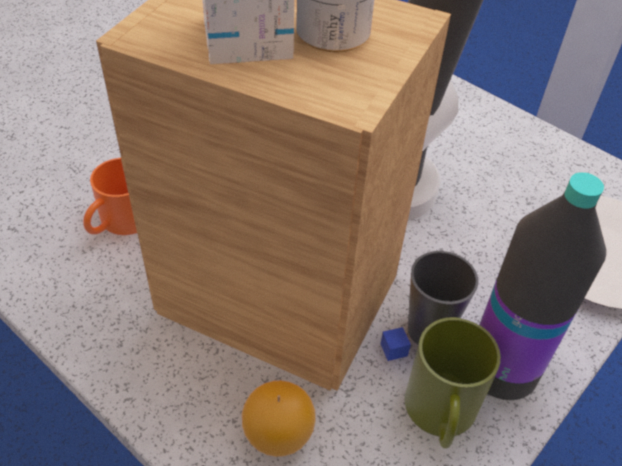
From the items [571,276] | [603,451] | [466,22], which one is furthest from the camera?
[603,451]

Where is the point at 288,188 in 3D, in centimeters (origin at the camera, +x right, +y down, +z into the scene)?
(-1.9, -3.9, 61.1)

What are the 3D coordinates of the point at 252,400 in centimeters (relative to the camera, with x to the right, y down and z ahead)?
(-6.2, 17.7, 74.0)

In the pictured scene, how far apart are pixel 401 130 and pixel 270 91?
0.14m

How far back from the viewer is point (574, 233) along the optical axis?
635mm

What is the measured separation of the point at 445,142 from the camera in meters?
1.13

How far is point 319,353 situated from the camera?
2.545 feet

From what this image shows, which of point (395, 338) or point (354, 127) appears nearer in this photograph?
point (354, 127)

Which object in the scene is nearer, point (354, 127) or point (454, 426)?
point (354, 127)

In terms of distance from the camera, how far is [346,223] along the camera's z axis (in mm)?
609

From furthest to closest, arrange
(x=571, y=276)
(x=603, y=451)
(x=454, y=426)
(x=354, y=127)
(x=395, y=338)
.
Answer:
(x=603, y=451), (x=395, y=338), (x=454, y=426), (x=571, y=276), (x=354, y=127)

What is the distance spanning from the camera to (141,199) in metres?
0.72

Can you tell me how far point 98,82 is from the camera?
1.20 meters

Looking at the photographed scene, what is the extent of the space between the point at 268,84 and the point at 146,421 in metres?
0.42

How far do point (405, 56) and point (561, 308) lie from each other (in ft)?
0.96

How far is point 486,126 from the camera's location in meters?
1.16

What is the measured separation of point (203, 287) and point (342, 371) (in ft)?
0.61

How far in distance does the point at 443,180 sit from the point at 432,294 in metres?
0.26

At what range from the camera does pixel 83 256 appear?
94.3cm

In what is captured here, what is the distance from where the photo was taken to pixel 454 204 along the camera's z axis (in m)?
1.04

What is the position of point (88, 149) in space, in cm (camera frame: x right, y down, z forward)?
(-34.4, -12.9, 108.5)

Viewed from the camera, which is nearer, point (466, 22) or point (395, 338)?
point (466, 22)

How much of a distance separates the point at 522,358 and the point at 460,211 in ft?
1.05
